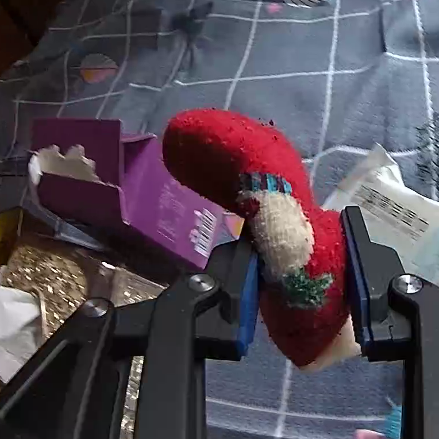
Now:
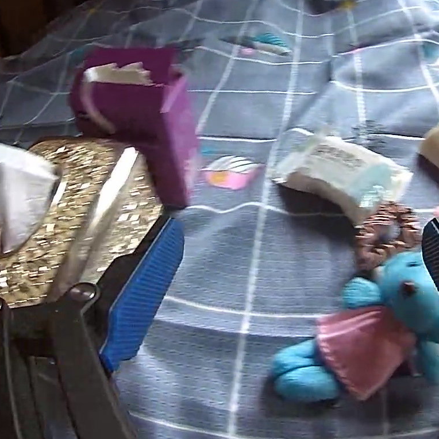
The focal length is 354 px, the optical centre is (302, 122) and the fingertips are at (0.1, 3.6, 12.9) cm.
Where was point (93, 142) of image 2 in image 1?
[65, 255]
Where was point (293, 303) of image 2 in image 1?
[334, 403]
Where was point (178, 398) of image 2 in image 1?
out of view
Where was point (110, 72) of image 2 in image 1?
[56, 159]
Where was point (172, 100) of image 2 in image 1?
[136, 198]
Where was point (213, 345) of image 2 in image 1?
out of view
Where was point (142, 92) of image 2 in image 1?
[94, 190]
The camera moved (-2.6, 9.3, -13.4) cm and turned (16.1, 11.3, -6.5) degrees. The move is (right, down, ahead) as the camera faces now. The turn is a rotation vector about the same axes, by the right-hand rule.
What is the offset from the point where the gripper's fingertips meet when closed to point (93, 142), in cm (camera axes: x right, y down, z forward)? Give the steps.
Match in image 1: (65, 255)
Lens distortion: too large to triangulate
Depth ≈ 24.8 cm
Right of the camera ≈ -16.8 cm
Down from the camera ≈ 1.6 cm
Offset = (right, down, depth) - fingertips = (-16.8, 1.6, 24.8) - (0.1, 3.6, 12.9) = (-16.9, -2.0, 11.9) cm
Would closing now pinch that exact spot? no
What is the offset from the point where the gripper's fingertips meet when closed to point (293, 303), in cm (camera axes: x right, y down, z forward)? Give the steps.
Match in image 1: (334, 403)
Lens distortion: too large to triangulate
Depth ≈ 25.7 cm
Right of the camera ≈ -0.7 cm
Down from the camera ≈ 14.5 cm
Offset = (right, down, depth) - fingertips = (-0.7, 14.5, 25.7) - (0.1, 3.6, 12.9) = (-0.8, 10.9, 12.8) cm
Would closing now pinch that exact spot? no
